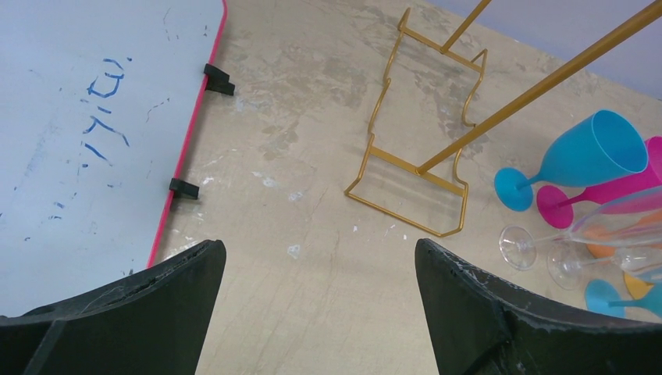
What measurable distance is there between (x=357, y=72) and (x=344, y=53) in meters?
0.038

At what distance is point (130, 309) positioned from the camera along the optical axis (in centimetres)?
8.0

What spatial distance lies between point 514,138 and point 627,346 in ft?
1.996

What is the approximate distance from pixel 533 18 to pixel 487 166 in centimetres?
34.2

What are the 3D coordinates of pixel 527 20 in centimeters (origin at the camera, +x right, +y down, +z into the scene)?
(37.5, -33.3, 65.0)

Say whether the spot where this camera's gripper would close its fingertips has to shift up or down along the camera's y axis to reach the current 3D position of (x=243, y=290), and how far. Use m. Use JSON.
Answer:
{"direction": "down", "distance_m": 0.085}

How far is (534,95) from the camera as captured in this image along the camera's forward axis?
276 mm

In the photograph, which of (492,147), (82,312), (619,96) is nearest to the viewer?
(82,312)

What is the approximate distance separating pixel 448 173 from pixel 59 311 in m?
0.498

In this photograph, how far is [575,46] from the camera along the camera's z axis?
68.3 centimetres

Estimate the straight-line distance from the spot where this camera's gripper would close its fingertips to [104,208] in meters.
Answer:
0.244

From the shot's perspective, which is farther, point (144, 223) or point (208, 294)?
point (144, 223)

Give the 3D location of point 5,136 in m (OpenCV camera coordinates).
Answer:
(-0.232, -0.038, 0.233)

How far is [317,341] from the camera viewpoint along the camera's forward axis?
37.6 centimetres

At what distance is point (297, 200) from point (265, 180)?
47 millimetres

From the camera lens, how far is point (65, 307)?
75 millimetres

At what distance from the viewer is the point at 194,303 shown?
4.59 inches

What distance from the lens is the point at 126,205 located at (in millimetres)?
312

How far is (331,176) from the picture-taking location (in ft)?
1.477

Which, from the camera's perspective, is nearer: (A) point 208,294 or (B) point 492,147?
(A) point 208,294

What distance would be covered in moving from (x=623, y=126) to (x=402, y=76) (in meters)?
0.304

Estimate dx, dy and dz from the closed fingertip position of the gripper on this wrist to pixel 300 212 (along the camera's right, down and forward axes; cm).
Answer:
(-3.6, 0.3, 27.3)

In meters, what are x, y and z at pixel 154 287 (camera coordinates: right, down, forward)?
(-0.050, 0.026, 0.091)

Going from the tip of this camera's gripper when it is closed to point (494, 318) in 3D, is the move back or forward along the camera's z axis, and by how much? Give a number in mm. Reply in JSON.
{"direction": "back", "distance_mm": 72}

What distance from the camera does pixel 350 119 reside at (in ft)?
1.611

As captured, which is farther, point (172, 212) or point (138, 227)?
point (172, 212)

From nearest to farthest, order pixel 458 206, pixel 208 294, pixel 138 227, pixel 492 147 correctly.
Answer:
pixel 208 294 < pixel 138 227 < pixel 458 206 < pixel 492 147
